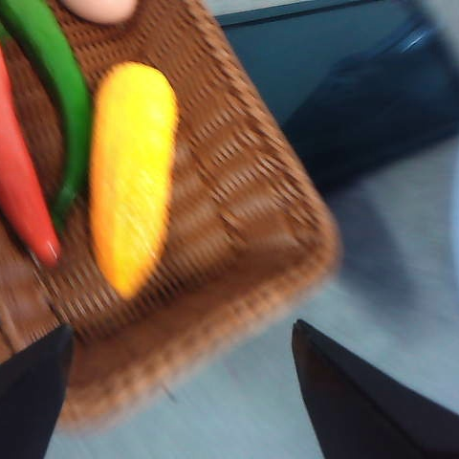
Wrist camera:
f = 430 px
<question>If the green pepper at (54, 86) and the yellow-orange corn at (131, 176) swapped places, on which side of the yellow-orange corn at (131, 176) would the green pepper at (54, 86) then be in the image, left or right?</question>
<answer>right</answer>
<question>With a barrier placed midway between the yellow-orange corn at (131, 176) and the green pepper at (54, 86), which side of it in the image, right or left, would the arm reach to grab the green pepper at (54, 86)?</question>
<answer>left</answer>
<question>If y increases upward from the bottom of the image, is the y of the green pepper at (54, 86) minus the y of the yellow-orange corn at (131, 176) positive or negative?</question>
<answer>positive</answer>
<question>If rows were numbered upward starting from the bottom edge, which of the green pepper at (54, 86) or the yellow-orange corn at (131, 176) would be in a higher-numbered row?</question>
<answer>the green pepper</answer>
